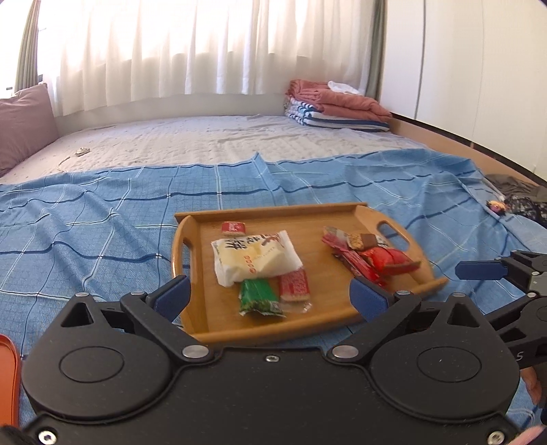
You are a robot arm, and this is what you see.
> How far away does the point at (164, 406) sit from the point where this was shot in centimeters? A rough figure will do.
approx. 4 centimeters
> How far away does the point at (399, 119) sit from the point where this was shot in centimeters? A rough figure will do.
approx. 135 centimeters
> How far away does the point at (209, 121) sit from the point where this was shot in centimeters? A rough figure will do.
approx. 130 centimeters
> How far away does the point at (467, 101) sit from the point where this was shot in centimeters? A rough figure will do.
approx. 87 centimeters
> How far away does the point at (63, 144) sit from the point where this was shot in centimeters? A rough figure will do.
approx. 95 centimeters
> How far away does the point at (229, 302) sit from the point where this was shot in centimeters? A rough figure will do.
approx. 29 centimeters
